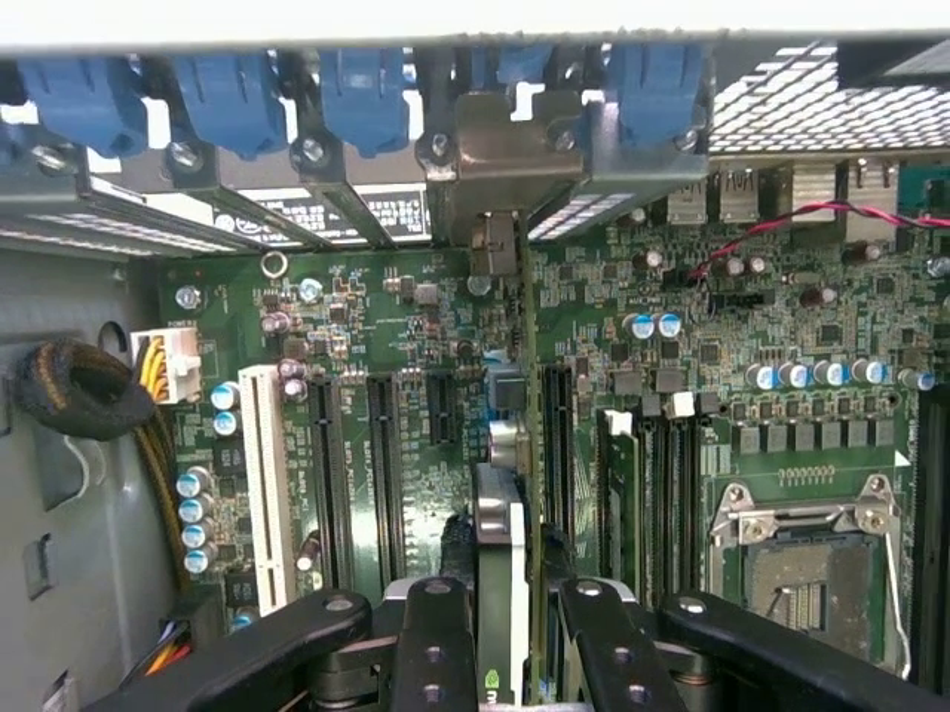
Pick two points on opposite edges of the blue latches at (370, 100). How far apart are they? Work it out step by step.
True span ≈ 1.1 cm
Opposite edges: (324, 105), (402, 98)
Apparent span = sqrt((402 - 324)^2 + (105 - 98)^2) = 78 px
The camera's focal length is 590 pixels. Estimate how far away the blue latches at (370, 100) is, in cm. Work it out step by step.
Depth = focal length * true span / apparent span = 590 * 1.1 / 78 = 8.3 cm
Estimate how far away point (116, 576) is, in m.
0.179
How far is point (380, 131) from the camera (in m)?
0.085
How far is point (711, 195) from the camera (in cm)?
19.4
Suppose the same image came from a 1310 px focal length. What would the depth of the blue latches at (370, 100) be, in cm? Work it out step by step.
Depth = focal length * true span / apparent span = 1310 * 1.1 / 78 = 18.5 cm
